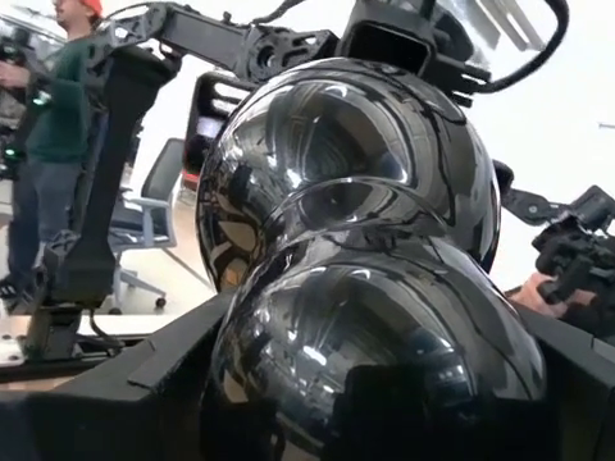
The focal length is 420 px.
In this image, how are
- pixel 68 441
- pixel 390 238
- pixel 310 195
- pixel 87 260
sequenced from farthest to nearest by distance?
pixel 87 260, pixel 310 195, pixel 390 238, pixel 68 441

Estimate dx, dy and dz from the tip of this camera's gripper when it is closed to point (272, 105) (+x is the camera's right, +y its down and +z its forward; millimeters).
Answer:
(-24, -53, 3)

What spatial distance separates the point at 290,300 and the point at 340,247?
0.049ft

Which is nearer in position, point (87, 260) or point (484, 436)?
point (484, 436)

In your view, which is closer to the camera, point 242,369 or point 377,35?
point 242,369

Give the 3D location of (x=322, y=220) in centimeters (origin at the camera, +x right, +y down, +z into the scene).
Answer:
(0.4, -0.2, 9.7)

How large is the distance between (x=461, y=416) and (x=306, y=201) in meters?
0.060

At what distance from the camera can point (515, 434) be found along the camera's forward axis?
61 mm

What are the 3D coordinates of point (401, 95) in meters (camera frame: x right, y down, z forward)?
(0.025, -0.035, 0.108)

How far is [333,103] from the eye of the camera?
10.6 centimetres

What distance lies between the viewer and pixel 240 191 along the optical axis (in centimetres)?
11.5

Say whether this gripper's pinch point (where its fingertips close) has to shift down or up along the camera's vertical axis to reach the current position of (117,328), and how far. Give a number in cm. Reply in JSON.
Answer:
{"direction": "down", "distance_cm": 11.8}

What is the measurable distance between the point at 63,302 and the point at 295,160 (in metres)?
0.496

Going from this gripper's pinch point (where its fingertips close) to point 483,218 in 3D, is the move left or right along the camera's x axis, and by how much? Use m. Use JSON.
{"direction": "right", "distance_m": 0.035}

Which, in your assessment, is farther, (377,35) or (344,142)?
(377,35)

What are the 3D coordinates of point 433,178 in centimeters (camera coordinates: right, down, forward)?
(3.2, -1.3, 10.5)

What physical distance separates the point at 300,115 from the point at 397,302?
6.1 cm

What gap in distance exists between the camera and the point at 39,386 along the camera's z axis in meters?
0.455

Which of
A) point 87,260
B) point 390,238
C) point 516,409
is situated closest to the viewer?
point 516,409

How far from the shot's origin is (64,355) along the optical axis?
50.5 cm

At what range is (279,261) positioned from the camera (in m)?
0.083

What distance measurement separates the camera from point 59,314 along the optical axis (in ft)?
1.657

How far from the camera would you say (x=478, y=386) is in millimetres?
62

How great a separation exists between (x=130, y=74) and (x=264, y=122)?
423 millimetres

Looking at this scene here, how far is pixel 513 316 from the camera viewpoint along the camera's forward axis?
0.072m

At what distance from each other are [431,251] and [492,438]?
0.033 m

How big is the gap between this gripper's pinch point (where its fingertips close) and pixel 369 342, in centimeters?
4.4
